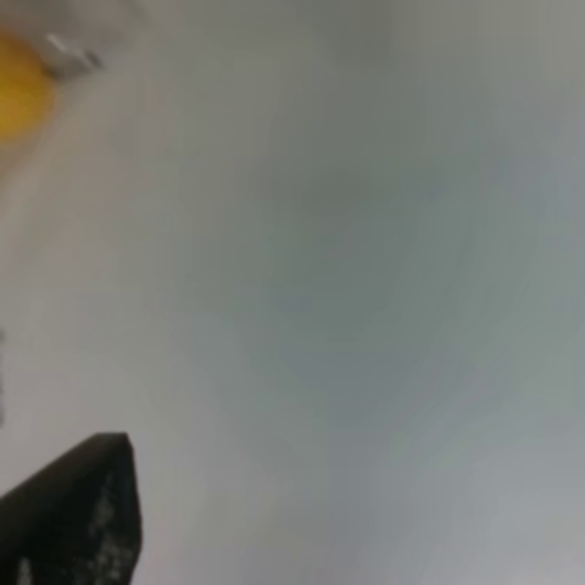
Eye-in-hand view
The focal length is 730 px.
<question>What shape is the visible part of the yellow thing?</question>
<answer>Rounded</answer>
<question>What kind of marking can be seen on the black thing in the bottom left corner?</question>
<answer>Pale, blotchy speckles</answer>
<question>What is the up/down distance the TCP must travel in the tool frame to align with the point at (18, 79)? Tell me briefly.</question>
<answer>Roughly 1.8 inches up.</answer>
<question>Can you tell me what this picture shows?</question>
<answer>A blurry close view of a mostly bare, pale grey surface, with a rounded yellow object partly in view at the upper left and a dark, pointed shape at the lower left.</answer>
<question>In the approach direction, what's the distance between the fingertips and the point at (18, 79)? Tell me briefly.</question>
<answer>About 6.8 inches, forward only.</answer>
